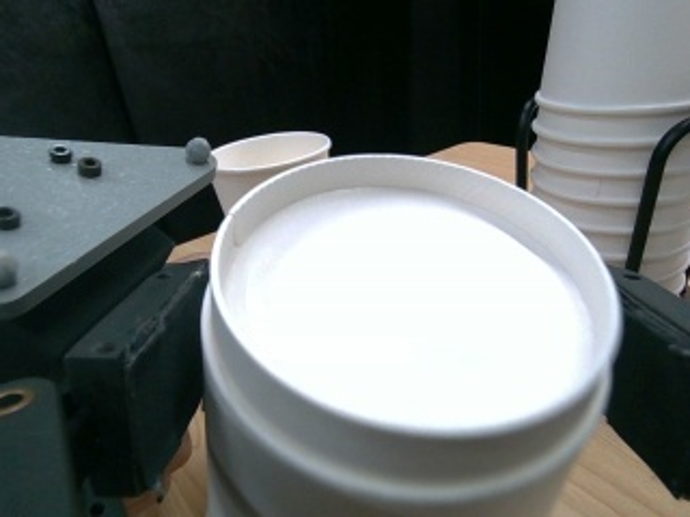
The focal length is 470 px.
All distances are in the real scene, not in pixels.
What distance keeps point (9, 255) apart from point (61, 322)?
0.02 m

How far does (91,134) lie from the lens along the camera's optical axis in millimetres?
1036

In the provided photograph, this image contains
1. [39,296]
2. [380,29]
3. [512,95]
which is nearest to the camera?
[39,296]

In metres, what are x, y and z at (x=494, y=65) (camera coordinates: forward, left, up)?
(1.431, -0.461, 0.593)

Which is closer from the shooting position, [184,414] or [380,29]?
[184,414]

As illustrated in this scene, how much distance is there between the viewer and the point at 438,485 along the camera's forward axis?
53 millimetres

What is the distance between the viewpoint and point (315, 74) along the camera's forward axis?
1.26 m

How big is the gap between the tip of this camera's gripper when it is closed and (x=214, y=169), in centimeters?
5.0

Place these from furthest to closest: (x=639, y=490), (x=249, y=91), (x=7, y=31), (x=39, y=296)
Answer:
(x=249, y=91) → (x=7, y=31) → (x=639, y=490) → (x=39, y=296)

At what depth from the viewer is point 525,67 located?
1.42m

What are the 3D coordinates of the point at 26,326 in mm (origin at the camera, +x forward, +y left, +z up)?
(88, 60, -13)

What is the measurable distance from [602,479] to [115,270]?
0.673 feet

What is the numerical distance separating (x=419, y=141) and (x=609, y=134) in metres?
1.33

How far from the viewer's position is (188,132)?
1139mm

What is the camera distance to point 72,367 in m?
0.06

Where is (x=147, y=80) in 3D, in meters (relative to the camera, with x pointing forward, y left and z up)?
(1.051, 0.443, 0.400)

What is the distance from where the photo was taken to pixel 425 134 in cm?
150.3

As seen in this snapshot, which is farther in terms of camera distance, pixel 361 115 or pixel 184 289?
pixel 361 115

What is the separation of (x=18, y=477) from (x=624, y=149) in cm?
24.2

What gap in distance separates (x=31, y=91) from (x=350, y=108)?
777mm

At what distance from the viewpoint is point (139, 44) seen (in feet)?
3.33

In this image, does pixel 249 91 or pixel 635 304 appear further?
pixel 249 91

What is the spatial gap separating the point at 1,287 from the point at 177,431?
36 mm

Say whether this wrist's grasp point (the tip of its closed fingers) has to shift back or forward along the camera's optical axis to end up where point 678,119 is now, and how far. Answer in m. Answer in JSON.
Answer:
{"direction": "forward", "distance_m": 0.089}

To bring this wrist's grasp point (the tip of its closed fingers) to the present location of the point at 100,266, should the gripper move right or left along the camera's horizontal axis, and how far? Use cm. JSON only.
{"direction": "left", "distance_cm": 6.3}

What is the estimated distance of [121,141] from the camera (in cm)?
107.2

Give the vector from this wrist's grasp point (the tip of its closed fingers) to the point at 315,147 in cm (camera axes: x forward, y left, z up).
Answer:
(22.3, 3.0, 8.6)
